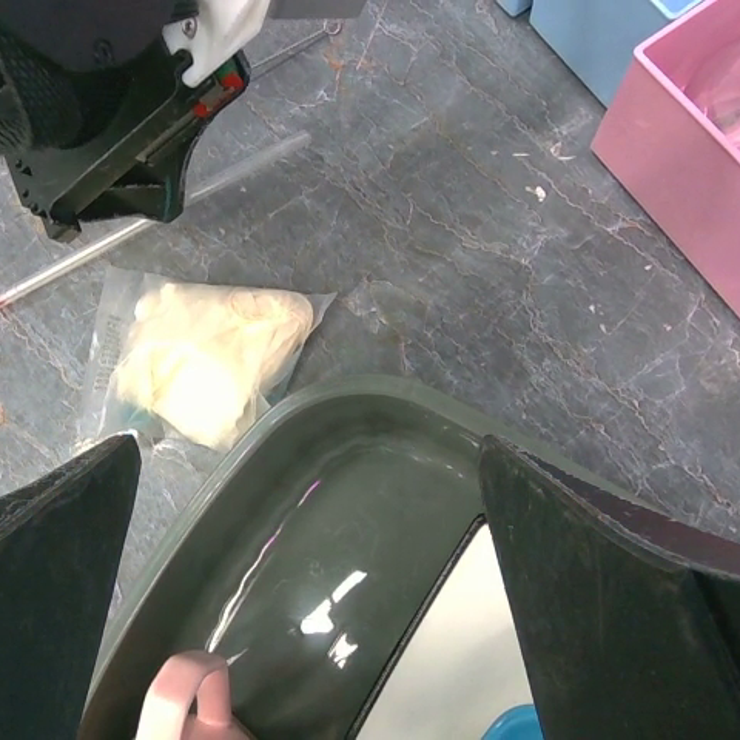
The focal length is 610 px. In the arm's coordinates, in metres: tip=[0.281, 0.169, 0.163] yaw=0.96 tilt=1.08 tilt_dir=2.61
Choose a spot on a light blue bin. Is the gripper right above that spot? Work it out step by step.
Light blue bin: at (592, 34)
Where the gripper would land: (357, 477)
Gap right in the picture ≈ 0.118 m
Gap up in the picture ≈ 0.198 m
Picture right, in the arm's axes = (cos(yaw), sin(yaw)) = (cos(0.96), sin(0.96)) = (0.574, 0.819)
Picture up, in the arm's axes = (-sin(yaw), cos(yaw)) = (-0.819, 0.574)
Move = gap right · picture right + gap up · picture up = 0.118 · (0.574, 0.819) + 0.198 · (-0.819, 0.574) = (-0.094, 0.210) m
Target = tip + move = (0.281, 0.169) + (-0.094, 0.210) = (0.187, 0.379) m
Length of the move = √((-0.094)² + 0.210²) = 0.230 m
Lined up (within 0.02 m)? 0.230 ≥ 0.02, so no
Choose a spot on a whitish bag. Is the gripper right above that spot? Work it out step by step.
Whitish bag: at (188, 361)
Where the gripper would land: (357, 477)
Gap right in the picture ≈ -0.078 m
Gap up in the picture ≈ 0.056 m
Picture right, in the arm's axes = (cos(yaw), sin(yaw)) = (cos(0.96), sin(0.96)) = (0.574, 0.819)
Picture up, in the arm's axes = (-sin(yaw), cos(yaw)) = (-0.819, 0.574)
Move = gap right · picture right + gap up · picture up = -0.078 · (0.574, 0.819) + 0.056 · (-0.819, 0.574) = (-0.091, -0.032) m
Target = tip + move = (0.281, 0.169) + (-0.091, -0.032) = (0.190, 0.137) m
Length of the move = √((-0.091)² + (-0.032)²) = 0.096 m
Lined up (within 0.02 m)? 0.096 ≥ 0.02, so no
